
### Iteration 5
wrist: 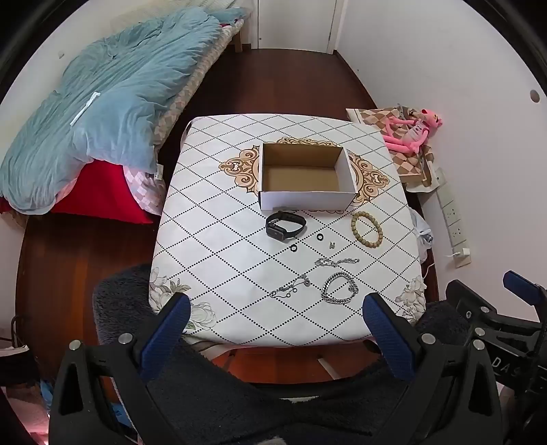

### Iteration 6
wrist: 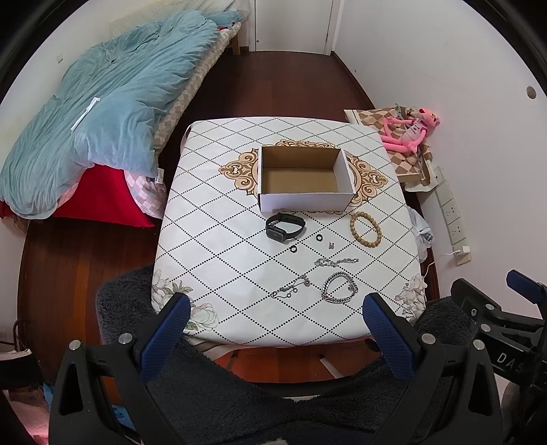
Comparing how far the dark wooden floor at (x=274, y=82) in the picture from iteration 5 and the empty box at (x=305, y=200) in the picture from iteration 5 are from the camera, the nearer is the empty box.
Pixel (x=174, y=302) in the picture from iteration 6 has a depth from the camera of 95 mm.
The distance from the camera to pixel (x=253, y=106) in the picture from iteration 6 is 1234 mm.
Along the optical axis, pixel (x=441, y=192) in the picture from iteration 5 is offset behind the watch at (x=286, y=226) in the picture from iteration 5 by 297 mm.
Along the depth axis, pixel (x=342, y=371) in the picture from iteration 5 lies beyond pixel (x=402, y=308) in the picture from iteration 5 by 318 mm.
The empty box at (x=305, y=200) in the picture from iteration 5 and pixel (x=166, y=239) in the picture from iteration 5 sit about 282 mm from each other.
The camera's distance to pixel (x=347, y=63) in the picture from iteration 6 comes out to 1445 mm.
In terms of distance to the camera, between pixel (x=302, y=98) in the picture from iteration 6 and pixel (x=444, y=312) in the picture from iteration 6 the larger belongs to pixel (x=302, y=98) in the picture from iteration 6.
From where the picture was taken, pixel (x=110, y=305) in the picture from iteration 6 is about 266 mm away.
